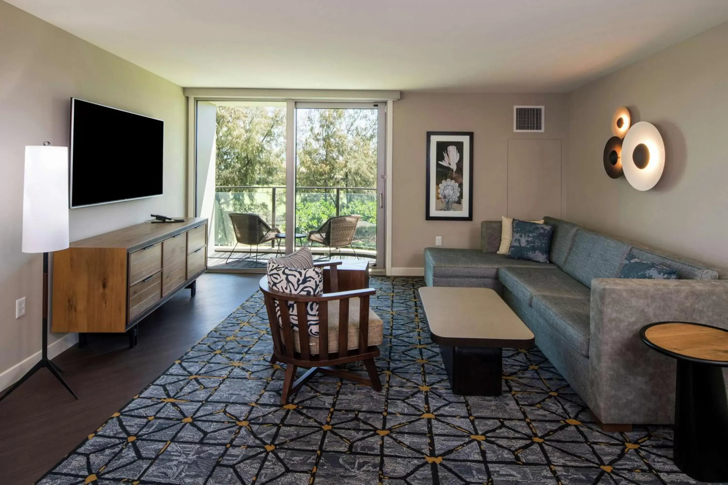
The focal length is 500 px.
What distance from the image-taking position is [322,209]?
6.74m

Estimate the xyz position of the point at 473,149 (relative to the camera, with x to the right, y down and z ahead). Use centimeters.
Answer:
(141, -120, 645)

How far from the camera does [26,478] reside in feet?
7.17

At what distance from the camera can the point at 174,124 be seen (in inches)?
241

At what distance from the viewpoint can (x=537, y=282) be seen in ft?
14.1

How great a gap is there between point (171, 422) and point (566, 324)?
2397 mm

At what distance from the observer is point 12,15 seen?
3205 mm

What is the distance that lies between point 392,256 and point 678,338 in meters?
4.46

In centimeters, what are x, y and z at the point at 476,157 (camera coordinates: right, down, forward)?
(146, -110, 645)

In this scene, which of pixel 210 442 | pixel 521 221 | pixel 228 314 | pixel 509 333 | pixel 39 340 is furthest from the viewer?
pixel 521 221

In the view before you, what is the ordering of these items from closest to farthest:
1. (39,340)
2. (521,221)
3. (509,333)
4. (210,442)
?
(210,442)
(509,333)
(39,340)
(521,221)

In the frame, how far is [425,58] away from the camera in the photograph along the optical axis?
461 cm

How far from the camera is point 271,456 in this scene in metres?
2.38

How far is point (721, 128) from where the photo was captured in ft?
11.4

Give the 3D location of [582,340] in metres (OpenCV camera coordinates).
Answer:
(1.26, 0.56, 2.88)

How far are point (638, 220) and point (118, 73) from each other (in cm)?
497

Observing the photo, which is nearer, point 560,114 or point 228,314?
point 228,314

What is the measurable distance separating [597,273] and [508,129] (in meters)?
2.87

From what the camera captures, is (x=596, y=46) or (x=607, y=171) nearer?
(x=596, y=46)

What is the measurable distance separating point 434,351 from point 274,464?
1837 mm

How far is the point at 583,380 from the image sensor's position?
9.44 ft

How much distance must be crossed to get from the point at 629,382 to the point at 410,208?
4.20m
